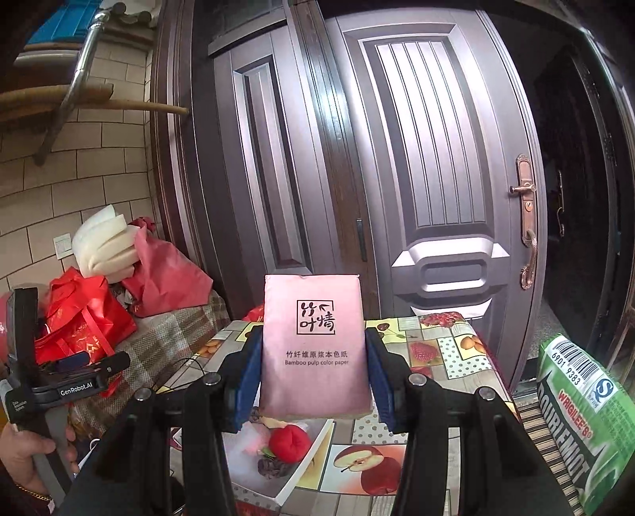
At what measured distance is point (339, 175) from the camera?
75.8 cm

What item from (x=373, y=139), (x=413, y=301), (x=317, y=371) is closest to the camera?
(x=317, y=371)

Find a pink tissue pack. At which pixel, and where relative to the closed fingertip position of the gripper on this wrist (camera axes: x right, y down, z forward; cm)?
(314, 345), offset (-0.1, -0.1, -2.1)

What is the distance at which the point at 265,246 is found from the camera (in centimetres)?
107.4

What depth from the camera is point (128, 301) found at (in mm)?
704

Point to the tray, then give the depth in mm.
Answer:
(306,457), 303 mm

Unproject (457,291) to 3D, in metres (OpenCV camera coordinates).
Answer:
(0.588, 0.096, 0.878)

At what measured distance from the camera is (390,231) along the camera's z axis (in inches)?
35.55

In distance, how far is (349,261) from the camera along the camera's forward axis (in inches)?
33.12

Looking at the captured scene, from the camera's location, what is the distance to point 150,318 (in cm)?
70.3

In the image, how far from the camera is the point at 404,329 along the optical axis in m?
0.675

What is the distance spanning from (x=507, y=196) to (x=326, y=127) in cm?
73.8

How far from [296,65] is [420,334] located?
43.36 inches

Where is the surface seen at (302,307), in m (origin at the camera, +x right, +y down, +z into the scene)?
(-0.006, 0.018, 0.117)

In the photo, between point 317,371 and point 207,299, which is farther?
point 207,299

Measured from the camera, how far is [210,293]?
87.2cm

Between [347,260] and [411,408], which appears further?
[347,260]

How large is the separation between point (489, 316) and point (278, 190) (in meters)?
1.069

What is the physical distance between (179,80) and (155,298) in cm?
97.1
